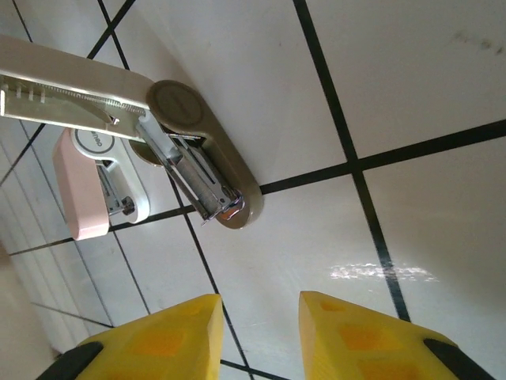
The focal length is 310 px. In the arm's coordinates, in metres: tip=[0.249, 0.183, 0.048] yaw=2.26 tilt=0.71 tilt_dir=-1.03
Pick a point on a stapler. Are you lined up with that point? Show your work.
Stapler: at (50, 86)
Going straight down, the gripper lands at: (322, 254)
Offset right in the picture ≈ -0.072 m
Offset up in the picture ≈ 0.063 m
Picture right, in the arm's axes = (cos(yaw), sin(yaw)) = (cos(2.26), sin(2.26)) = (-0.636, 0.772)
Picture up, in the arm's axes = (-sin(yaw), cos(yaw)) = (-0.772, -0.636)
Move = offset right · picture right + offset up · picture up = -0.072 · (-0.636, 0.772) + 0.063 · (-0.772, -0.636) = (-0.003, -0.096) m
Goal = tip + move = (0.249, 0.183) + (-0.003, -0.096) = (0.246, 0.087) m
Length of the move = √((-0.003)² + (-0.096)²) = 0.096 m
Lined up (within 0.02 m)? 0.096 ≥ 0.02, so no
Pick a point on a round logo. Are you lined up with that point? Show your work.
Round logo: at (92, 142)
Going straight down, the gripper lands at: (322, 254)
Offset right in the picture ≈ -0.133 m
Offset up in the picture ≈ 0.032 m
Picture right, in the arm's axes = (cos(yaw), sin(yaw)) = (cos(2.26), sin(2.26)) = (-0.636, 0.772)
Picture up, in the arm's axes = (-sin(yaw), cos(yaw)) = (-0.772, -0.636)
Move = offset right · picture right + offset up · picture up = -0.133 · (-0.636, 0.772) + 0.032 · (-0.772, -0.636) = (0.060, -0.123) m
Goal = tip + move = (0.249, 0.183) + (0.060, -0.123) = (0.309, 0.060) m
Length of the move = √(0.060² + (-0.123)²) = 0.137 m
Lined up (within 0.02 m)? 0.137 ≥ 0.02, so no
